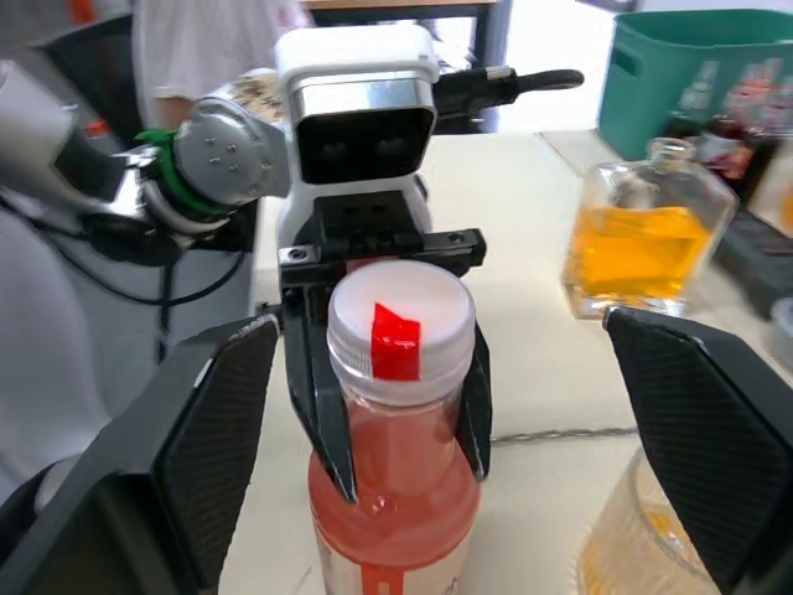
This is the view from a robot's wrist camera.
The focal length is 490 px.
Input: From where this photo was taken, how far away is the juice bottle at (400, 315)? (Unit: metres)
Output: Approximately 0.105m
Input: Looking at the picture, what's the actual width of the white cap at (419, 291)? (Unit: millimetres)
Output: Approximately 33mm
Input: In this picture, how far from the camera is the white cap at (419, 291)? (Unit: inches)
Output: Approximately 4.5in
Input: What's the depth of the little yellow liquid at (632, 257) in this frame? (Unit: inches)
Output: Approximately 14.4in
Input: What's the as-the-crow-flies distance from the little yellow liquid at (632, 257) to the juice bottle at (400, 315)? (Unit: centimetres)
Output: Approximately 31.8cm
